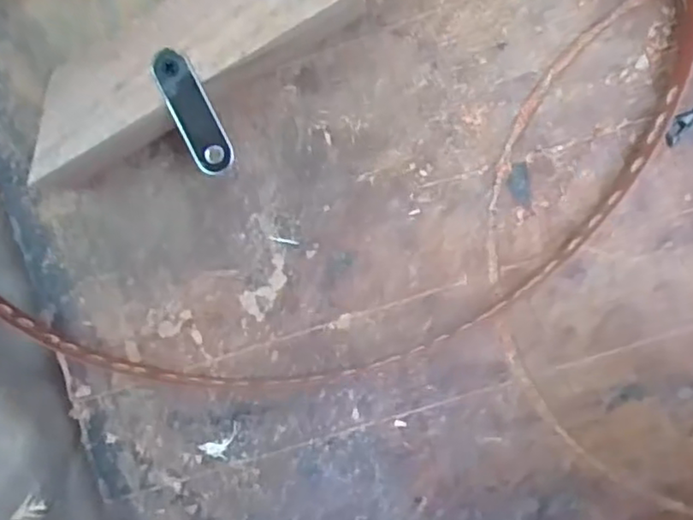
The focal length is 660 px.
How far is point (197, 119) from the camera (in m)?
0.276
